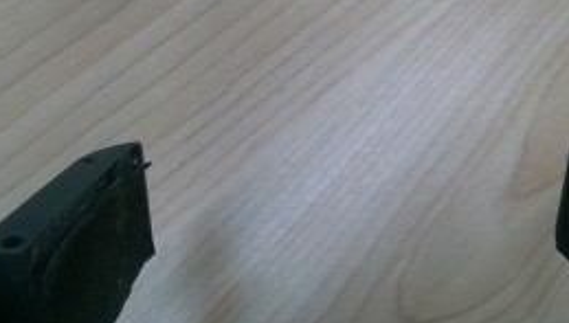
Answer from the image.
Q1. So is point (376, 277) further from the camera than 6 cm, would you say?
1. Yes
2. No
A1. 1

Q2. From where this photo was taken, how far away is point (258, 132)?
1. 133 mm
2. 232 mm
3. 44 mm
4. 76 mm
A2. 1

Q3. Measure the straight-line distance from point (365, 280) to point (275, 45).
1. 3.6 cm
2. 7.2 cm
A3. 2

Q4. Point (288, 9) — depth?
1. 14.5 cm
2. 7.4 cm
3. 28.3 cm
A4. 1

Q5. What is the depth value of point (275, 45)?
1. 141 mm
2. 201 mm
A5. 1

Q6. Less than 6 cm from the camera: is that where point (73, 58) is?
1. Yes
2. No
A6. 2

